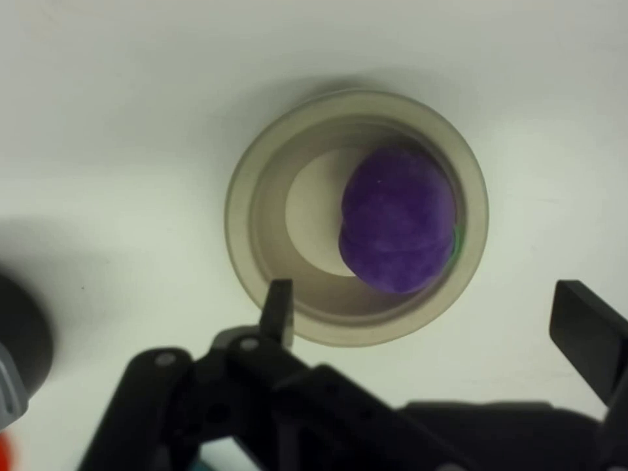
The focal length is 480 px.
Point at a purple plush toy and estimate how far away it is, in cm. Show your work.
Location: (398, 201)
Edge pixels: (395, 292), (399, 148)
Size in the image = sqrt((399 - 395)**2 + (292 - 148)**2) = 144 px
True size ~ 8.3 cm
Distance = focal length * true size / size in the image = 480 * 8.3 / 144 = 27.7 cm
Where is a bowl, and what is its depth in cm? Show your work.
Location: (305, 154)
Edge pixels: (225, 218), (487, 218)
Size in the image = 487 - 225 = 262 px
True size ~ 15.6 cm
Distance = focal length * true size / size in the image = 480 * 15.6 / 262 = 28.6 cm
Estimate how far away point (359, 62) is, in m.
0.29
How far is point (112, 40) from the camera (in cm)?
28.1
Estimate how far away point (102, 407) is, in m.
0.36
